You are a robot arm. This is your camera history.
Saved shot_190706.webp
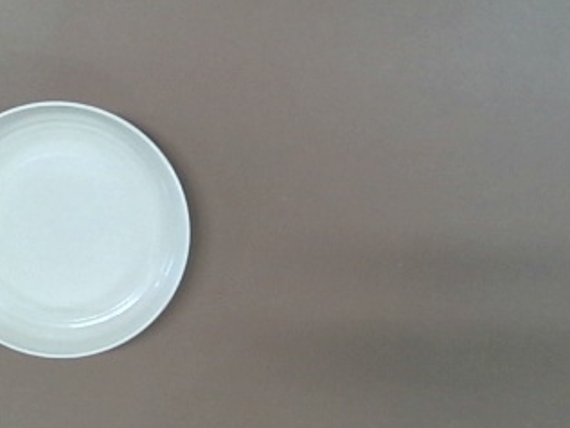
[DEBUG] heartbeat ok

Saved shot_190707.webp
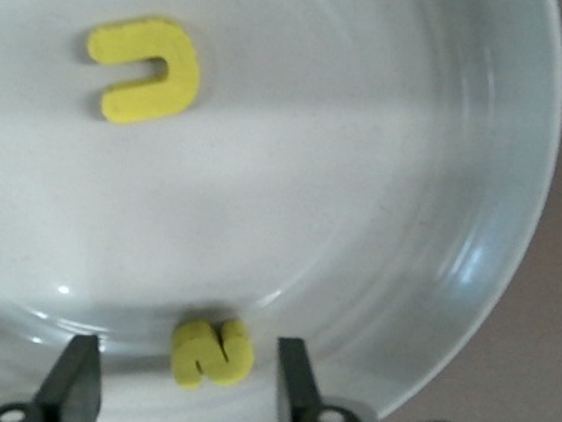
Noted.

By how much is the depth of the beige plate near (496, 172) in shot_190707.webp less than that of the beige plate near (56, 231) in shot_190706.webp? 368 mm
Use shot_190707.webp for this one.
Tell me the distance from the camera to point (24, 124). 135 mm
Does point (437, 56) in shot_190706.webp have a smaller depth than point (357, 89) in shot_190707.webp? No
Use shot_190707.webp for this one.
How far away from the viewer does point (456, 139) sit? 156 mm
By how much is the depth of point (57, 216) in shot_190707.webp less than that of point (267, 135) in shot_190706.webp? 393 mm
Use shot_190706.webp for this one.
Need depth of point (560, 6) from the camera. 556 mm
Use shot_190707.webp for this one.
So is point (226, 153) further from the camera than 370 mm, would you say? No
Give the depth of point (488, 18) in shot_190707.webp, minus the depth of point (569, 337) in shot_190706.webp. -473 mm
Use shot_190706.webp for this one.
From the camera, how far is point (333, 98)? 543 mm
